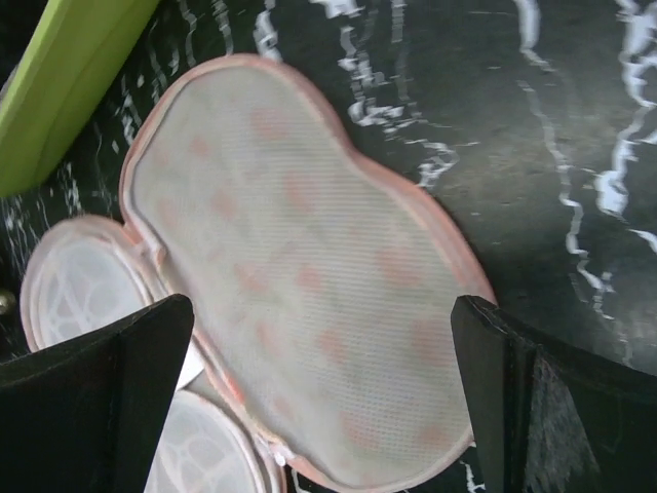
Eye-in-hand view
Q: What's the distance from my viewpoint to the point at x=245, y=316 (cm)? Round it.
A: 32 cm.
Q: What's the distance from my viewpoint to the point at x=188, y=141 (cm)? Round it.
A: 32 cm.
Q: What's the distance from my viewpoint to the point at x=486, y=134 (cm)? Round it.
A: 23 cm.
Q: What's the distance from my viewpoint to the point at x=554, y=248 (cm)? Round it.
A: 22 cm.
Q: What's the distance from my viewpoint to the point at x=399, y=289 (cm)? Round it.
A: 26 cm.
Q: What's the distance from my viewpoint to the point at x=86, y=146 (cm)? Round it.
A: 39 cm.
